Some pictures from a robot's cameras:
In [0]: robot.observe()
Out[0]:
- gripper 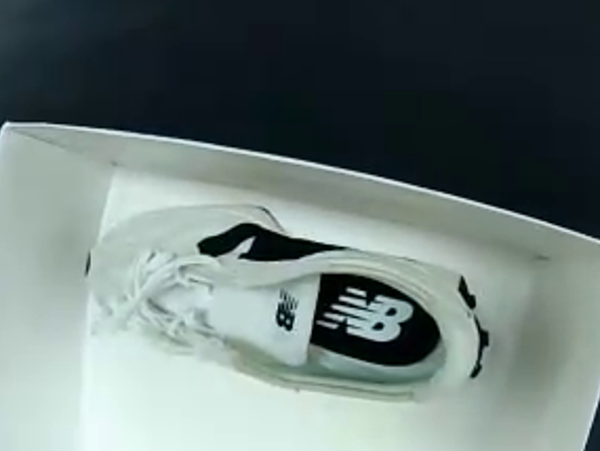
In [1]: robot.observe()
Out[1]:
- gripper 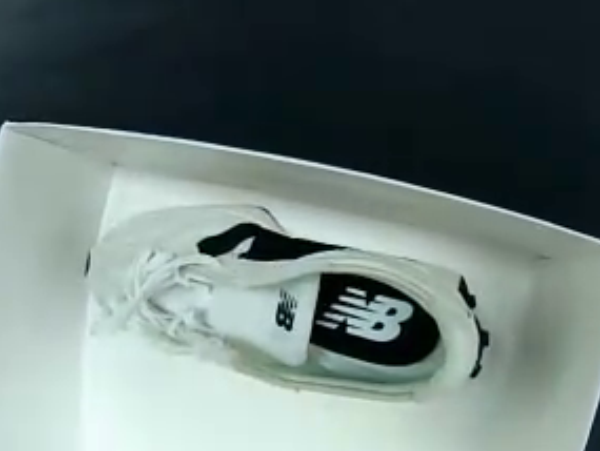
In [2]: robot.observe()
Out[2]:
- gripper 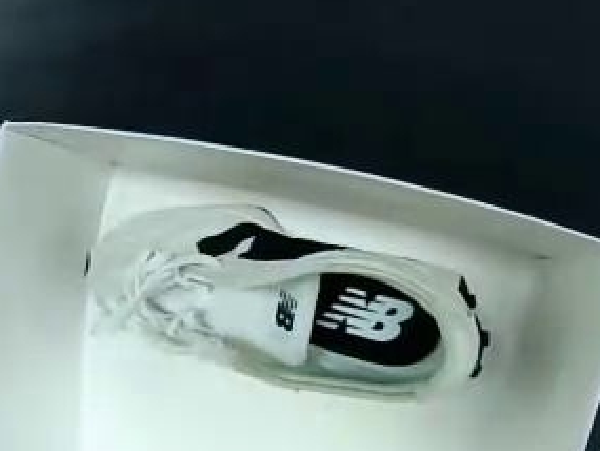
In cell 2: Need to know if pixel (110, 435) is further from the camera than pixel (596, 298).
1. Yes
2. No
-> 1
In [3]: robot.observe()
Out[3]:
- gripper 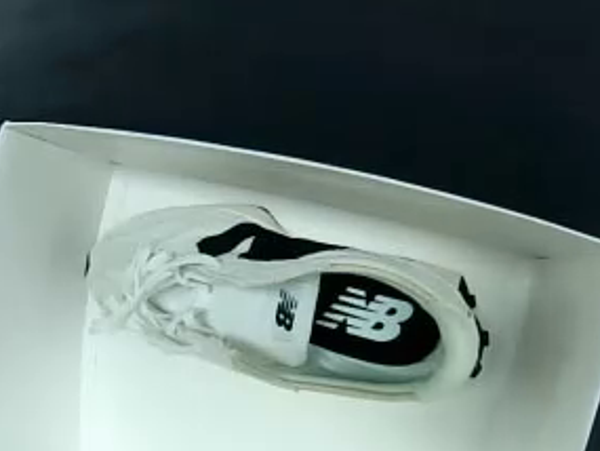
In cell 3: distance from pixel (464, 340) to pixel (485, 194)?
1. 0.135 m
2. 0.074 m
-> 1
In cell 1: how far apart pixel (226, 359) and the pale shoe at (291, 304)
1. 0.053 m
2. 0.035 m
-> 1
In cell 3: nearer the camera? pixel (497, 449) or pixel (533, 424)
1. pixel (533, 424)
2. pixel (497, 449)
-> 1
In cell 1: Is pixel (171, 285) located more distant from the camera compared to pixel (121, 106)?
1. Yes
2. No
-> 2
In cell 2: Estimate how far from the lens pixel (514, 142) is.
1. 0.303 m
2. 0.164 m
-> 1
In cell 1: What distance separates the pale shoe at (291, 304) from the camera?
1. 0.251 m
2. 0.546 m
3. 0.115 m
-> 1
